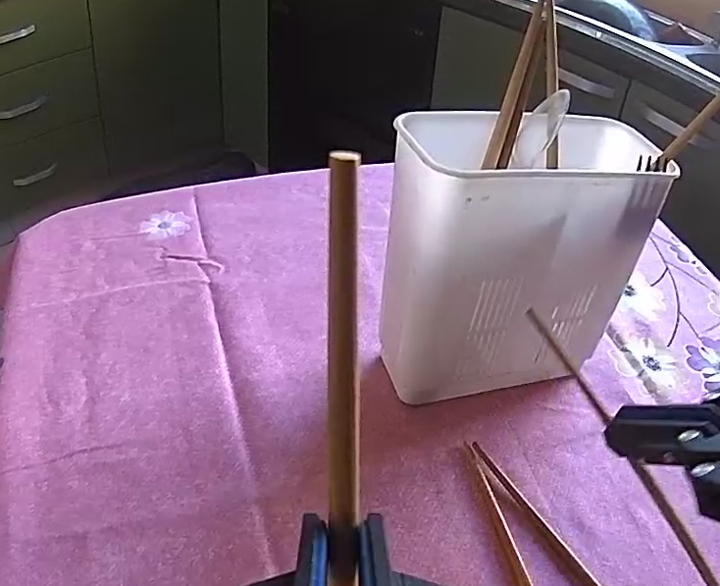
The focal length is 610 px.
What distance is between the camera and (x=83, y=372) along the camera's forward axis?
0.352m

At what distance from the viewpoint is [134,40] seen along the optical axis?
1.569 metres

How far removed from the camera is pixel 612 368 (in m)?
0.390

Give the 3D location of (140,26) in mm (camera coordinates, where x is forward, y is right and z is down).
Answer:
(1554, -616, -792)

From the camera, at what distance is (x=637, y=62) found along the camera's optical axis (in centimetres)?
79.3

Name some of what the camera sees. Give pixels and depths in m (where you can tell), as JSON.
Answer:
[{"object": "upright chopstick", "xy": [342, 333]}, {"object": "pink tablecloth", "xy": [149, 382], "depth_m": 0.351}]

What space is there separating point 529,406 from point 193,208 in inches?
12.54

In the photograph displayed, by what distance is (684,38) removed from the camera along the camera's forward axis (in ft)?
3.353

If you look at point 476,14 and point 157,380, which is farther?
point 476,14

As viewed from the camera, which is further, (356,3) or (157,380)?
(356,3)

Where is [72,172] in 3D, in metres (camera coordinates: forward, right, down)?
(1.677, -0.867, -0.394)

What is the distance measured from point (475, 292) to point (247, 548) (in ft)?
0.556

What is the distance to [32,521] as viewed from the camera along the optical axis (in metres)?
0.269

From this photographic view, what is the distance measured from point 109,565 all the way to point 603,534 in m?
0.261

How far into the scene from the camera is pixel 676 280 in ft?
1.584

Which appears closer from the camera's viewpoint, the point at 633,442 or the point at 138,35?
the point at 633,442

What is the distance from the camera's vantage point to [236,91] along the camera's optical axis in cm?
179.3

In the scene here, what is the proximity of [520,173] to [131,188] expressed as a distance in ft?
5.942
